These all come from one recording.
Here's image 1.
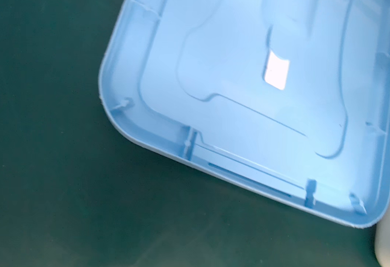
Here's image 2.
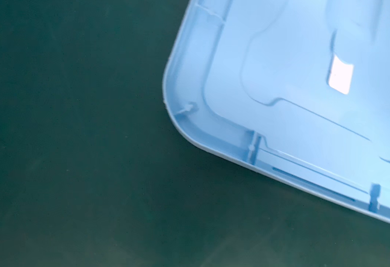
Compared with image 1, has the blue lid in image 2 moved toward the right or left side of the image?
right
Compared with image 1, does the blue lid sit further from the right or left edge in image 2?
left
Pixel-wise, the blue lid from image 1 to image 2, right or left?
right
